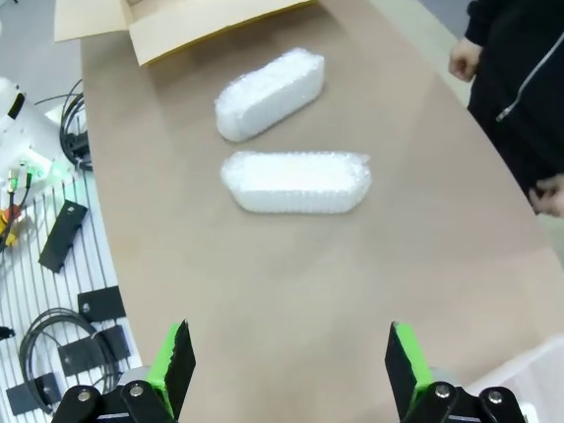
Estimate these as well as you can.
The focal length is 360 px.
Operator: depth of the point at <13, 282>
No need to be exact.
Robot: Looks like 24in.
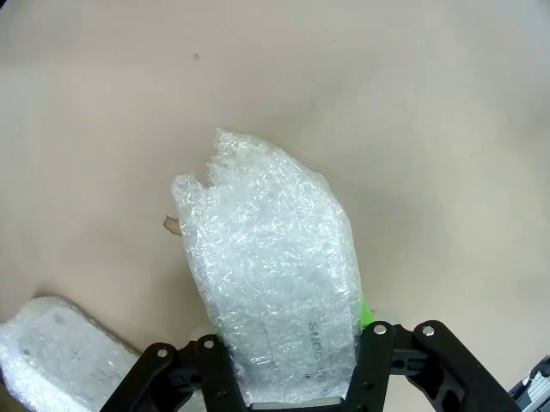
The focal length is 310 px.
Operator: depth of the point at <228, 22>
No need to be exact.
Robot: Looks like 6in.
